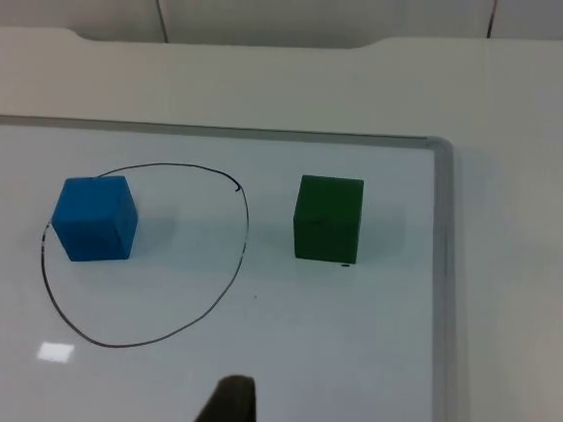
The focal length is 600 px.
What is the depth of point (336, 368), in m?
0.424
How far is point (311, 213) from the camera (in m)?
0.456
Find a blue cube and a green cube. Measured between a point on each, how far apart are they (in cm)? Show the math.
Blue cube: pixel (96, 219), depth ≈ 46.7 cm
Green cube: pixel (328, 219), depth ≈ 45.1 cm
Gap in the image plane ≈ 17.7 cm
Depth gap = 46.7 - 45.1 = 1.6 cm
Distance = √(gap in the image plane² + depth gap²) = √(17.7² + 1.6²) = 17.8 cm
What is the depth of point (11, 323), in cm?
47.1
